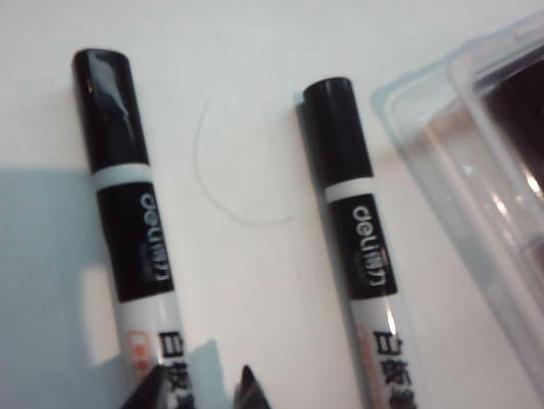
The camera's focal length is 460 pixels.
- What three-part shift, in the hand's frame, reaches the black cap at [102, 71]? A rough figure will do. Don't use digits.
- three centimetres to the left, five centimetres up, five centimetres forward
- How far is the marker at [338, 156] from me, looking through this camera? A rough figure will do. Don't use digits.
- thirteen centimetres
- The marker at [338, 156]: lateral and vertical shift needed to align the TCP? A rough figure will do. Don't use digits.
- three centimetres to the right, three centimetres up
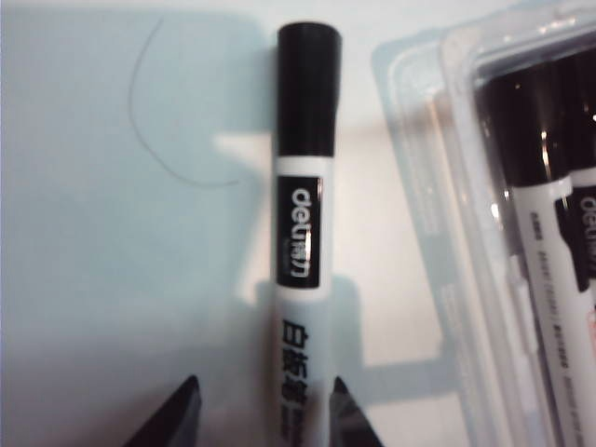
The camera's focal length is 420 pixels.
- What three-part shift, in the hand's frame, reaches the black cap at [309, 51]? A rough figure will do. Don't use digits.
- one centimetre to the right, seven centimetres up, four centimetres forward
